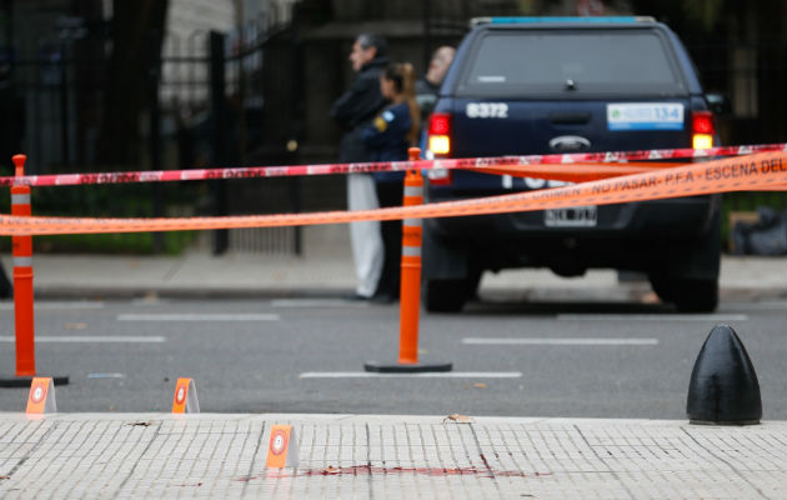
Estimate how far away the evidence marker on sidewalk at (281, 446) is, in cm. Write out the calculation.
Edge pixels: (281, 424), (281, 469)
Real span ≈ 15.4 cm
Apparent span = 469 − 424 = 45 px
Focal length ≈ 3230 px
Distance from the camera = focal length × real span / apparent span = 3230 × 15.4 / 45 = 1105.4 cm
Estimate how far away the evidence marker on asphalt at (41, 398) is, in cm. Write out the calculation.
Edge pixels: (41, 377), (41, 414)
Real span ≈ 15.9 cm
Apparent span = 414 − 377 = 37 px
Distance from the camera = focal length × real span / apparent span = 3230 × 15.9 / 37 = 1388.0 cm
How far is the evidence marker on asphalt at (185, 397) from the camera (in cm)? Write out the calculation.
Edge pixels: (185, 377), (185, 413)
Real span ≈ 15.3 cm
Apparent span = 413 − 377 = 36 px
Distance from the camera = focal length × real span / apparent span = 3230 × 15.3 / 36 = 1372.8 cm
